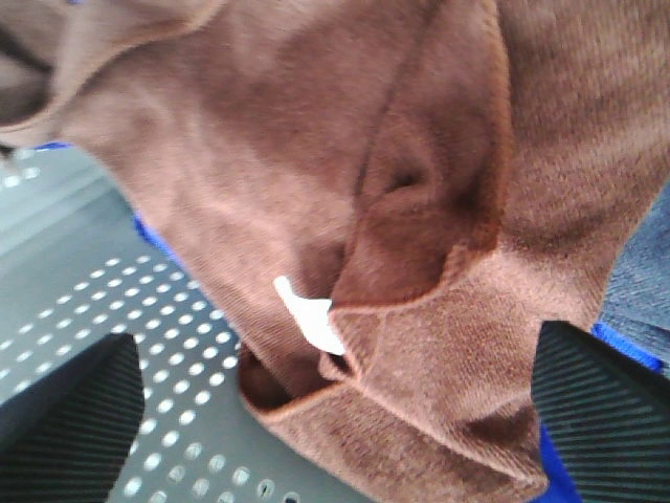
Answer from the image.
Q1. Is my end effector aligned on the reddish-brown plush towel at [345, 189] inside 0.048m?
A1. Yes

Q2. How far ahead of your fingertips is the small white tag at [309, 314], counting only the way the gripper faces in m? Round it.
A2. ~0.04m

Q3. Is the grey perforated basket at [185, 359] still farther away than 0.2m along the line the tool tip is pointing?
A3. No

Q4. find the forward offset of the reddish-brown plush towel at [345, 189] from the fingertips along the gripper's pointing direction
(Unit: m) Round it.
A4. ~0.06m

